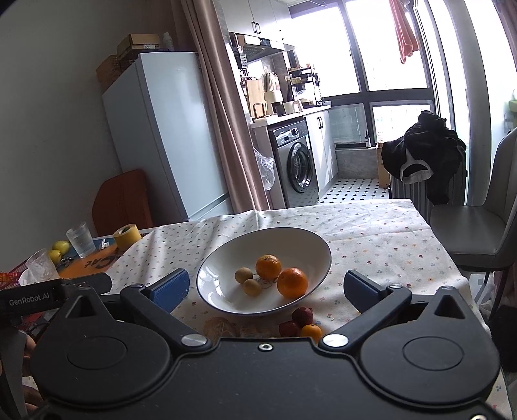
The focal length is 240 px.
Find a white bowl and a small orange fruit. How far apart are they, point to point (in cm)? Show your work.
White bowl: pixel (300, 245), depth ≈ 39.9 cm
Small orange fruit: pixel (311, 331), depth ≈ 24.0 cm
Difference across the image ≈ 7.8 cm
Depth difference = 39.9 - 24.0 = 15.9 cm
Distance = sqrt(difference across the image^2 + depth difference^2) = sqrt(7.8^2 + 15.9^2) = 17.7 cm
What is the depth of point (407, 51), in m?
1.369
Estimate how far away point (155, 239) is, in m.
0.588
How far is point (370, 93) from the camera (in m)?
2.280
